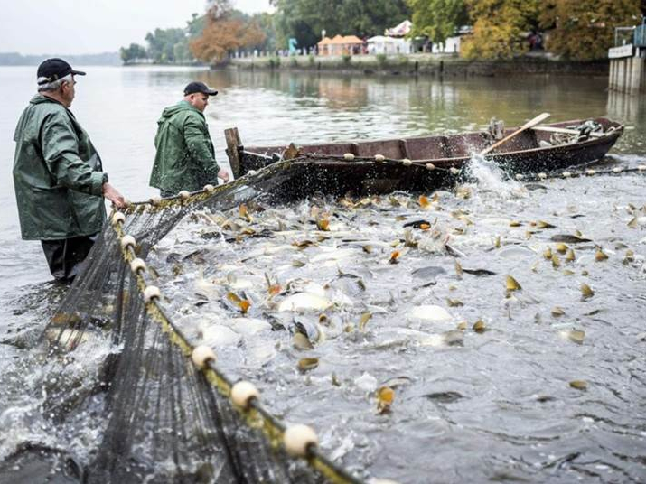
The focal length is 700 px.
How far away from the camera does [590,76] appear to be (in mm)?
54276

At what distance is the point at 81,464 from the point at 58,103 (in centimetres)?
361

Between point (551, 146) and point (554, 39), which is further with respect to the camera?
point (554, 39)

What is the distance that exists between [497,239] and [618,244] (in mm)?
1593

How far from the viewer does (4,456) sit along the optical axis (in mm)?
4757

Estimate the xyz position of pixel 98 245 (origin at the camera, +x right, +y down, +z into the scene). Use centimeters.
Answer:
(-192, 3, 599)

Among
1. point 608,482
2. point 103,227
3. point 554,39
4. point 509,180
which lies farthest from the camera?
point 554,39

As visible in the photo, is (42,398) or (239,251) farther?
(239,251)

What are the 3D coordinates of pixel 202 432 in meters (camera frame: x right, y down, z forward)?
(-0.60, 0.96, 3.51)

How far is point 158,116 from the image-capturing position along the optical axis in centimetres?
3437

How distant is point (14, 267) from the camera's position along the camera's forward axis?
376 inches

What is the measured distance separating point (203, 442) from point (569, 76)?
57558 mm

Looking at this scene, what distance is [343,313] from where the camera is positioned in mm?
6949

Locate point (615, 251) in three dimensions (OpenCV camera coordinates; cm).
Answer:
(383, 12, 912)

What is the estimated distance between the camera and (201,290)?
25.0ft

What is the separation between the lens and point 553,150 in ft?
47.6

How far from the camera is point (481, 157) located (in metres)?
13.1

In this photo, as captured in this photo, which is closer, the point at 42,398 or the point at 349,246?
the point at 42,398

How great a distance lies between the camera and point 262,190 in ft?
32.5

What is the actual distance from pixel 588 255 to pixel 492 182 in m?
4.31

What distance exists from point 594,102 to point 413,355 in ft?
108

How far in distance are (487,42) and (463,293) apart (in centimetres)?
5273

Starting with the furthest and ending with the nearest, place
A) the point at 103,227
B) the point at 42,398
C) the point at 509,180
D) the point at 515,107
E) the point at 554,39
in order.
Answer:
1. the point at 554,39
2. the point at 515,107
3. the point at 509,180
4. the point at 103,227
5. the point at 42,398
